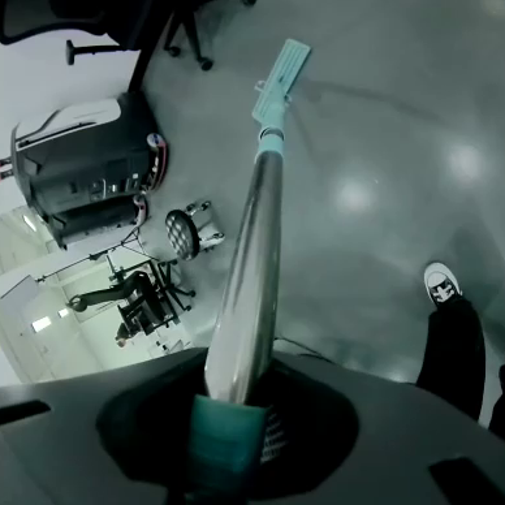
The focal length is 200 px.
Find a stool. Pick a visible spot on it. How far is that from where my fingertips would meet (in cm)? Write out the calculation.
Where the fingertips would meet: pixel (220, 339), depth ≈ 10.7 cm
Stool: pixel (194, 232), depth ≈ 109.5 cm
Ahead = object depth - fingertip depth = 109.5 - 10.7 = 98.8 cm
Right of the fingertips ≈ -21.1 cm
Down from the fingertips ≈ -13.7 cm
Total distance = sqrt(ahead^2 + right^2 + down^2) = sqrt(98.8^2 + (-21.1)^2 + (-13.7)^2) = 102.0 cm
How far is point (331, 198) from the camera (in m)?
0.66
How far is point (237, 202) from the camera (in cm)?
101.2
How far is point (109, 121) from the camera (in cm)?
109.4
